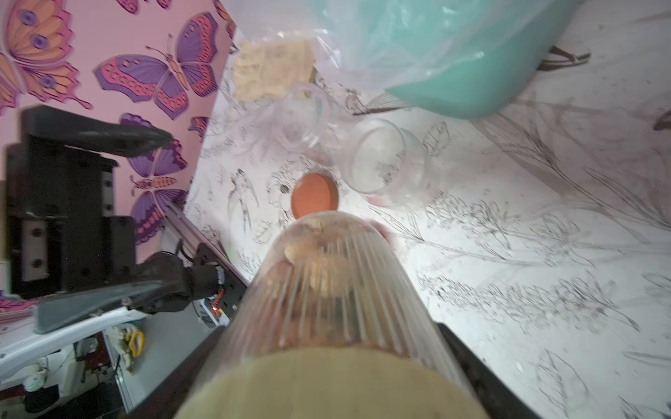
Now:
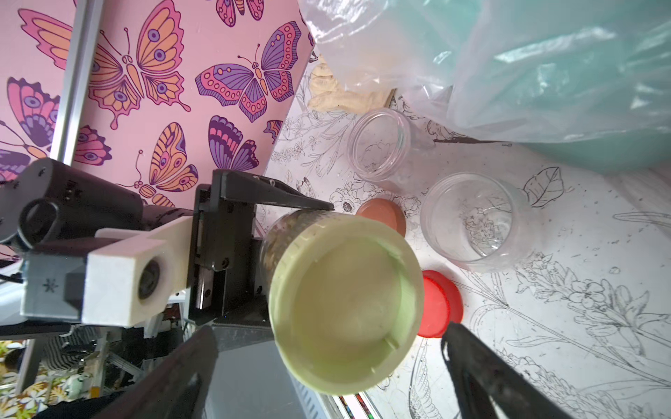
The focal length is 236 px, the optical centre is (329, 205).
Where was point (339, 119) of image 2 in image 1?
[267, 107]
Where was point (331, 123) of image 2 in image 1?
[260, 112]
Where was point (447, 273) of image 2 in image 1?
[376, 226]
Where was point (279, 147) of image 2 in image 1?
[207, 143]
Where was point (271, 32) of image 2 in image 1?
[183, 23]
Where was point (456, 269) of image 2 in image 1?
[382, 221]
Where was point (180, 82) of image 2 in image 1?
[73, 74]
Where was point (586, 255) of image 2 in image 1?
[469, 185]
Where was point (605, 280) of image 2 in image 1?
[482, 201]
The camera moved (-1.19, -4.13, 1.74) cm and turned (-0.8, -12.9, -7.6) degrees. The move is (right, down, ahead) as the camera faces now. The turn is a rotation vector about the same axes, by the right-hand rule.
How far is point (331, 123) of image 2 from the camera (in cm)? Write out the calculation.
In image 1: (260, 112)
Lens distortion: small
Without the rotation = (260, 112) rotated by (0.8, 12.9, 7.6) degrees = (327, 107)
Disparity in y = 107 − 123 = -16 px
Pixels from centre = 107 − 205 = -98 px
Depth = (focal length × move down − pixels from centre × move ahead) ÷ disparity = (236 × (-4.13) − (-98) × 1.74) ÷ (-16) = (-974.68 − (-170.52)) ÷ (-16) = -804.16 ÷ (-16) = 50.3 cm
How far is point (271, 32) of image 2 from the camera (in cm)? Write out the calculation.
In image 1: (183, 23)
Lens distortion: small, but non-square pixels can throw off triangulation
Estimated depth ≈ 59.5 cm
